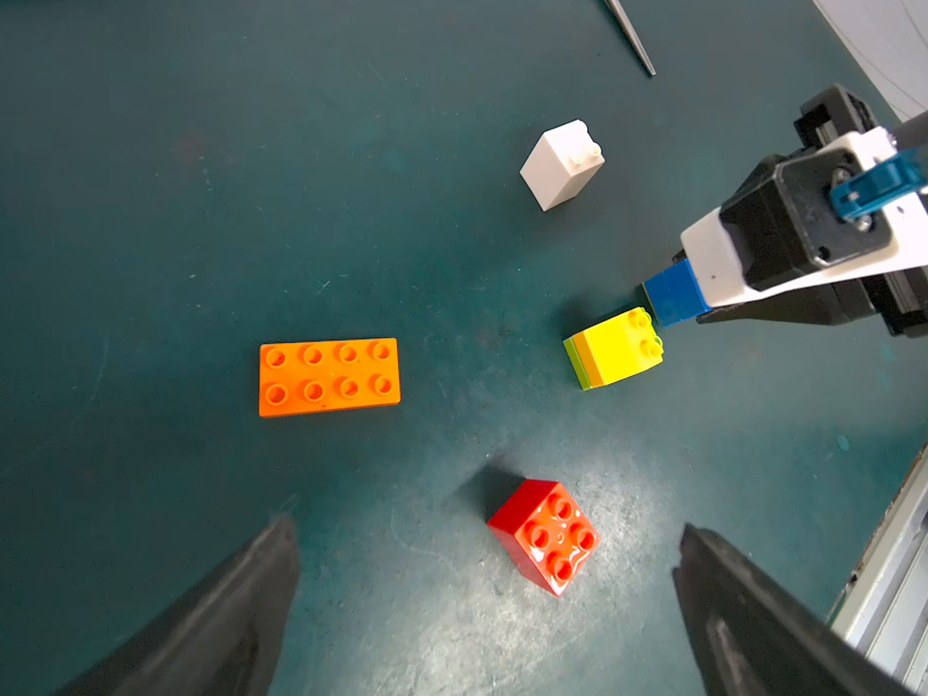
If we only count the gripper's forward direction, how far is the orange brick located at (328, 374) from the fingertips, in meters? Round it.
approx. 0.10m
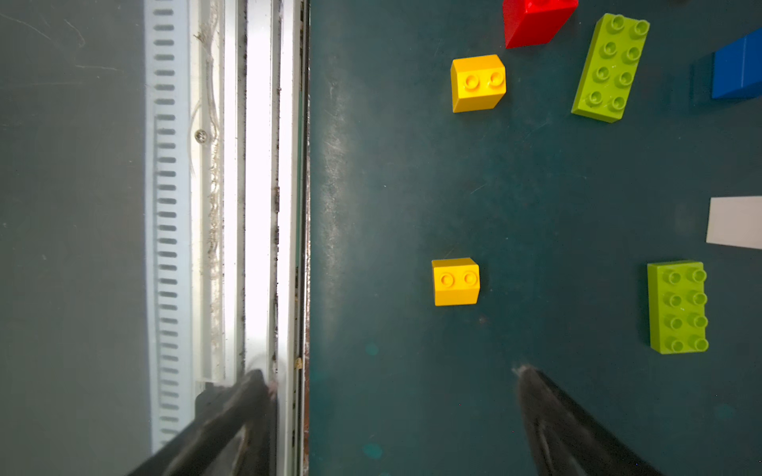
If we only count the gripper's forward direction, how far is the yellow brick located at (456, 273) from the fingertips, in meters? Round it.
approx. 0.10m
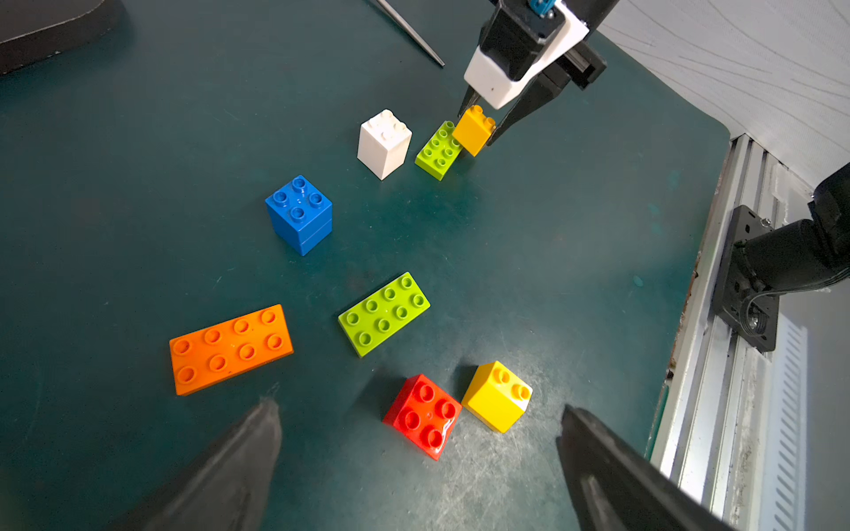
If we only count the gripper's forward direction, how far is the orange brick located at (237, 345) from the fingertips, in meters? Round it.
approx. 0.08m
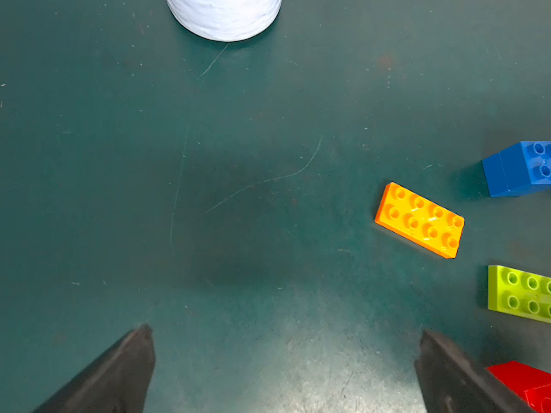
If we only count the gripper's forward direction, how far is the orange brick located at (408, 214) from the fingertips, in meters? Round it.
approx. 0.12m
